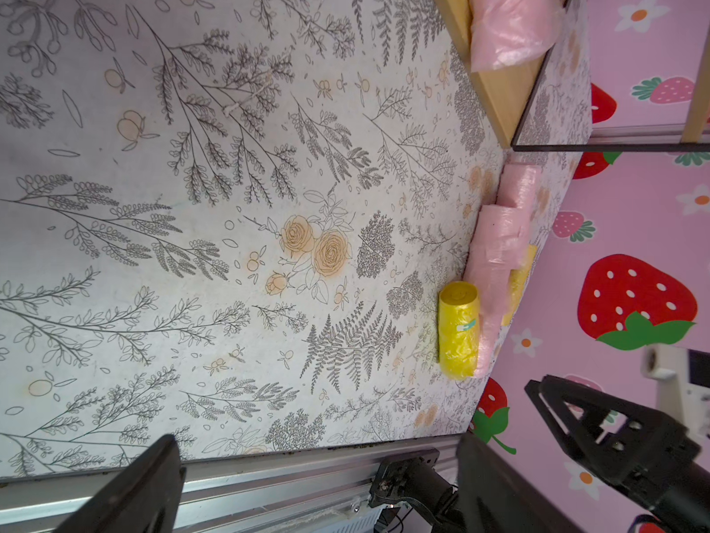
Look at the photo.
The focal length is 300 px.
Prompt: Tell me which way, left or right, the TCP should go for the pink trash-bag roll @ (516, 28).
Response: right

Prompt: Tell me which way, left or right, the TCP should go for the yellow roll @ (457, 298).
Response: right

Prompt: fingertips to the yellow roll @ (457, 298), forward component along the tool axis only?
Response: 10.5 in

Prompt: Up or down, going by the wrist camera, to point the end effector at the pink trash-bag roll @ (516, 28)?
Response: up

